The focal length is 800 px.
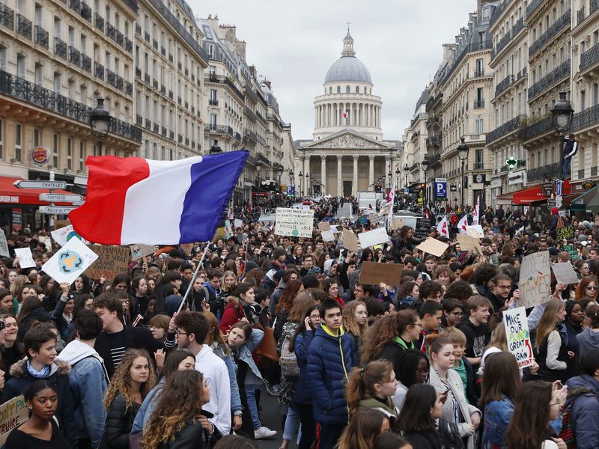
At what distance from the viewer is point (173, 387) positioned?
4.59 metres

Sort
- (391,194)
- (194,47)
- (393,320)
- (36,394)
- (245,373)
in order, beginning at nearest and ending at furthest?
(36,394), (393,320), (245,373), (391,194), (194,47)

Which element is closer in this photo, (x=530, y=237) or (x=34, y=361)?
(x=34, y=361)

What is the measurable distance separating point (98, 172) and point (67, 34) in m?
25.4

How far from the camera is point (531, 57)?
139ft

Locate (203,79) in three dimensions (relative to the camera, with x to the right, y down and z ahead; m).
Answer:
(-7.12, -10.72, 59.27)

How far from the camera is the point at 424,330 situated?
292 inches

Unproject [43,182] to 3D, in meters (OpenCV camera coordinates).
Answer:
(-4.79, -0.78, 14.95)

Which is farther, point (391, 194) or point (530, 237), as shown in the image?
point (391, 194)

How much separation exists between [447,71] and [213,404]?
73086mm

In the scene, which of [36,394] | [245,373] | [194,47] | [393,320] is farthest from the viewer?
[194,47]

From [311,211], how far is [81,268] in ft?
35.0

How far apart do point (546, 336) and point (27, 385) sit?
4330 mm

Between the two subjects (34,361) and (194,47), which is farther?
(194,47)

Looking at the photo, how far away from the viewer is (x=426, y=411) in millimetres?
4653

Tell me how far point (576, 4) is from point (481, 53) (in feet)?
85.5

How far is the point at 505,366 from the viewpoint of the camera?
5.27 metres

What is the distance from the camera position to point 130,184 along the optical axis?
8342 mm

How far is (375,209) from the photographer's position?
2056 inches

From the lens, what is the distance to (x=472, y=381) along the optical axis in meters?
6.52

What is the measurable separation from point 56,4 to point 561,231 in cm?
2146

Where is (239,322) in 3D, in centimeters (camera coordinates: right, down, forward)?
(-57, 92, 754)

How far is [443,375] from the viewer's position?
227 inches
